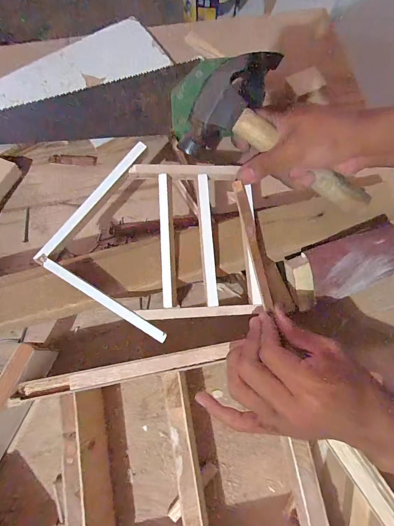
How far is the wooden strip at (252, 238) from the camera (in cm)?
30.5
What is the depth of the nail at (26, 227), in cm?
39.6
